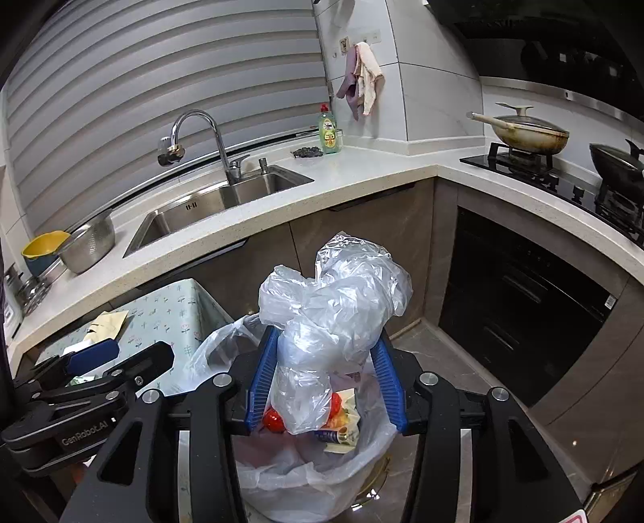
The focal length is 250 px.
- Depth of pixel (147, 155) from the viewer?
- Somewhere near 77.6 cm.
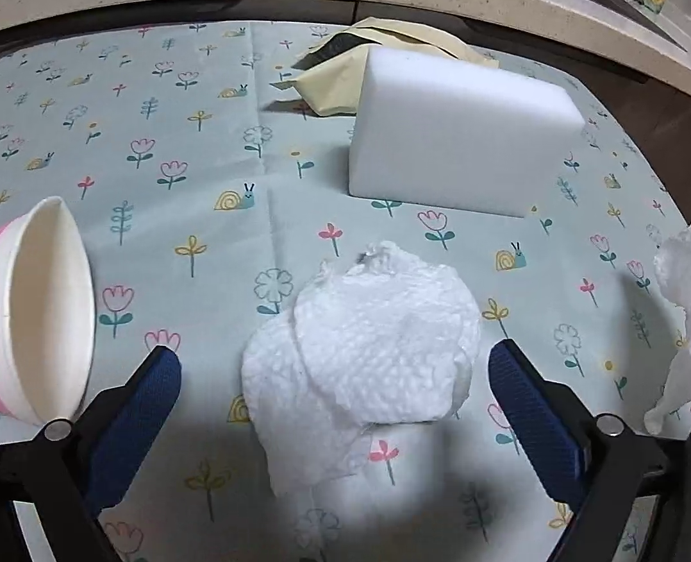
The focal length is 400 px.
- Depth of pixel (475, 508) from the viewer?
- Somewhere near 12.4 cm.
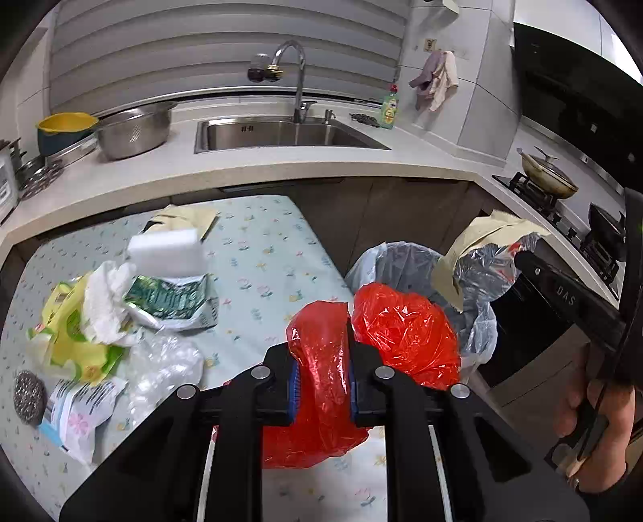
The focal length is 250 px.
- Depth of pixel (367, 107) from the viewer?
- Somewhere near 107.0 cm.
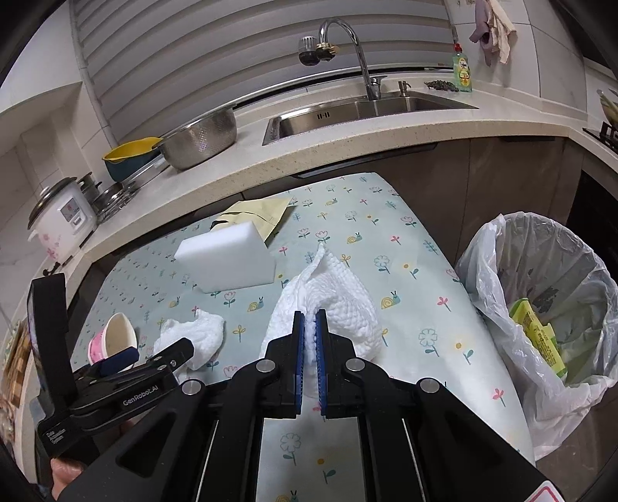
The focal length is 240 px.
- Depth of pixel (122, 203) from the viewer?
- Somewhere near 60.2 cm.
